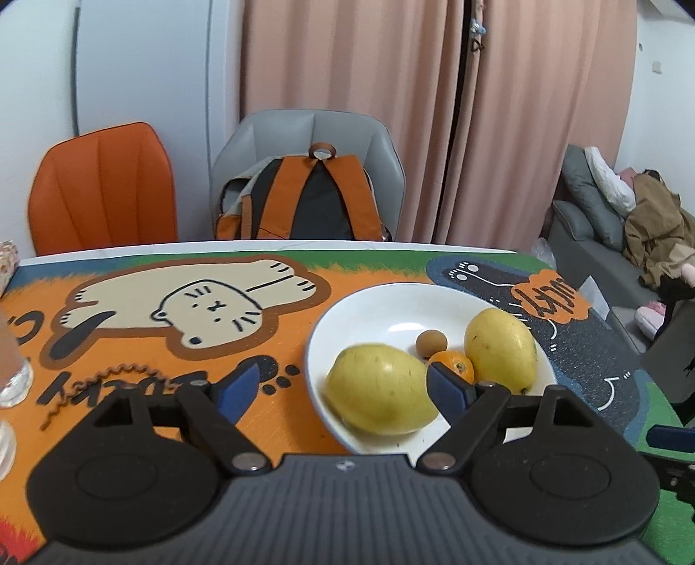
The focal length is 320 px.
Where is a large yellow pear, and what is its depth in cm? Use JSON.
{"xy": [375, 387], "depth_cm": 18.2}
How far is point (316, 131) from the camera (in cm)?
76.8
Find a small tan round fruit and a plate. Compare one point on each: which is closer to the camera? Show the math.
Small tan round fruit: at (430, 342), depth ≈ 27.0 cm
Plate: at (392, 314), depth ≈ 30.1 cm
Depths: 27.0 < 30.1
Answer: small tan round fruit
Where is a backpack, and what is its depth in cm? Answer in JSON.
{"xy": [290, 197], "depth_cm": 66.0}
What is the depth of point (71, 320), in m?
0.275
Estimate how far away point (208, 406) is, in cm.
8.0
